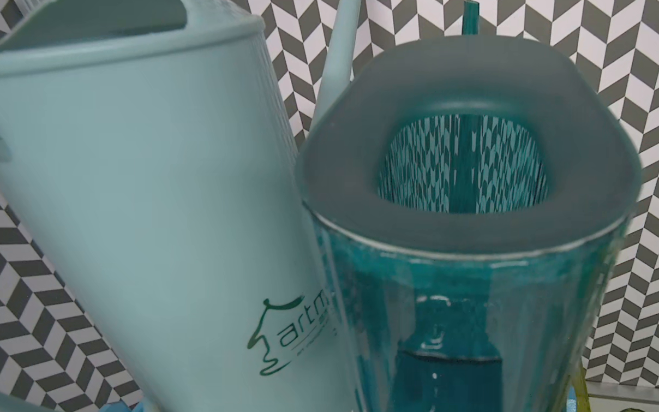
From the camera, the spot at pixel (67, 370) is more distant than the spot at pixel (254, 28) by 376 mm.
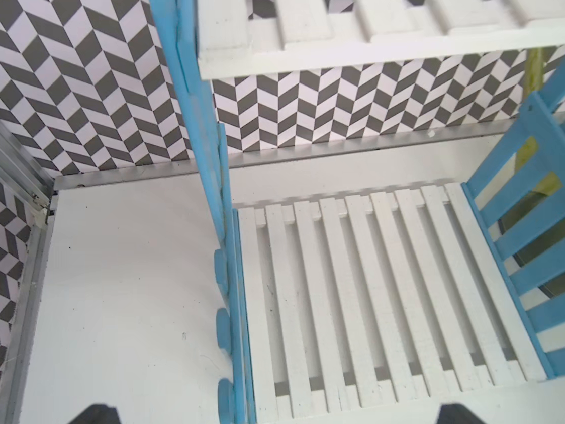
From the camera, the spot at pixel (44, 364) is more distant than the spot at pixel (310, 54) by 205 mm.
